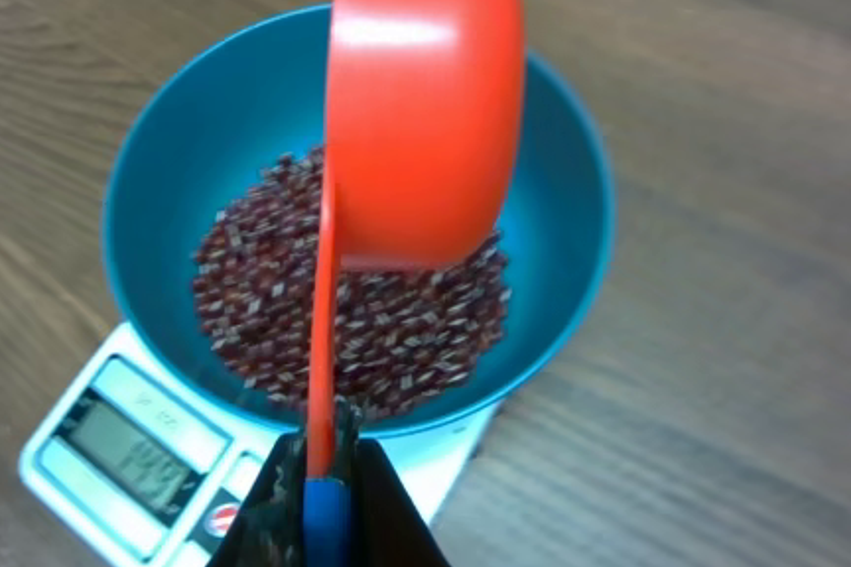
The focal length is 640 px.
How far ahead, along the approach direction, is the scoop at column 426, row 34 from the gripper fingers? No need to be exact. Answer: Approx. 2cm.
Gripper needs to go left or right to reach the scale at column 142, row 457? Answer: Left, no doubt.
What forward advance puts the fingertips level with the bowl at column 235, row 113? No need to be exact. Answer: Approx. 19cm.
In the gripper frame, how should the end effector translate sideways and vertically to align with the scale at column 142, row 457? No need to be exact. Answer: It's 8cm left and 12cm down.
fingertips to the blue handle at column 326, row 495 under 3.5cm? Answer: yes
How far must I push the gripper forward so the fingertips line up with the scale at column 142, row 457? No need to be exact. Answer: Still 12cm.
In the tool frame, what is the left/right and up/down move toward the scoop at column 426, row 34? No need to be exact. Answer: Move the gripper 1cm right and 6cm up.
